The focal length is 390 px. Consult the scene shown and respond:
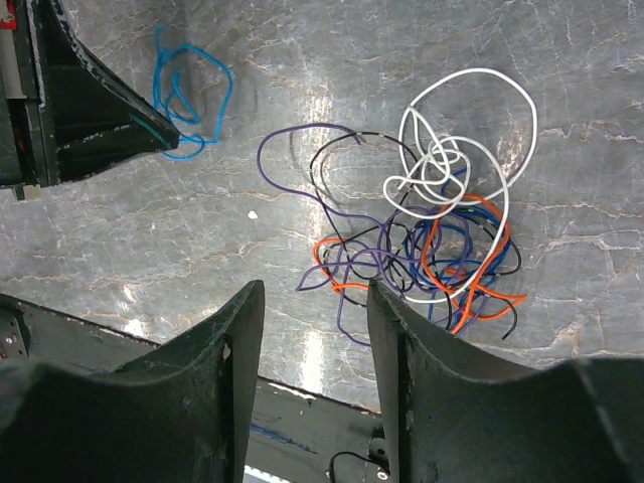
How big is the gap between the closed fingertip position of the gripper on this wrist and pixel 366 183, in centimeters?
12.1

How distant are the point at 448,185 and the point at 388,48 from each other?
0.085 meters

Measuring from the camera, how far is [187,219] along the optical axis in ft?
1.030

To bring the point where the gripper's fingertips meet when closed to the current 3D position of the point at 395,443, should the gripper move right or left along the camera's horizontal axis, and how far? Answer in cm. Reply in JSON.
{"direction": "right", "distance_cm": 2.1}

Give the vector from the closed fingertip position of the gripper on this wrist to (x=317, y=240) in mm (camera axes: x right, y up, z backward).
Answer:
(0, 19, -130)

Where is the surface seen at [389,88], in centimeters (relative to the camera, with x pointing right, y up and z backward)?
(4.0, 8.9, -22.7)

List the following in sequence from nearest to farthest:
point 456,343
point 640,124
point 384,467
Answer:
1. point 456,343
2. point 640,124
3. point 384,467

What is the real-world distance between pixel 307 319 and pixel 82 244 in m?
0.232

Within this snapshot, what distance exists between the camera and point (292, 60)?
0.791ft

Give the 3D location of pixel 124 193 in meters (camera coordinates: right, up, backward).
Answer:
(-0.164, 0.041, -0.328)

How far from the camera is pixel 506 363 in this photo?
7.4 cm

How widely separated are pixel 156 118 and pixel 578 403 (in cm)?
25.4

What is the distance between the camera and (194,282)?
0.336 meters

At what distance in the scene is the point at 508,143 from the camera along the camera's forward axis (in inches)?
8.48

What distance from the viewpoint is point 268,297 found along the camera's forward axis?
313mm

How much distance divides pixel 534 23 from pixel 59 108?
238 mm

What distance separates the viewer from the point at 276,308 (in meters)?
0.314

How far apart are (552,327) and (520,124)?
0.126 meters

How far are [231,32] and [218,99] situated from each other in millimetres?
43

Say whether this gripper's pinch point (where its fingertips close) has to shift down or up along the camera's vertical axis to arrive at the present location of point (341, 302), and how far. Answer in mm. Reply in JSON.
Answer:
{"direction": "down", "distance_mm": 26}

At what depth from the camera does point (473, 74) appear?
21.0 cm

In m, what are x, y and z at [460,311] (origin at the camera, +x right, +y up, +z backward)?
(0.092, -0.046, -0.258)

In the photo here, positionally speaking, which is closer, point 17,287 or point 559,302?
point 559,302

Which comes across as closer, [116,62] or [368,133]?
[368,133]

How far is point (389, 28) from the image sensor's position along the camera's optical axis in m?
0.216

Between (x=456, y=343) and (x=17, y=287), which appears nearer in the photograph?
(x=456, y=343)

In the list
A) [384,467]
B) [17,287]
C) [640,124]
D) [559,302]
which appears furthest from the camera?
[17,287]
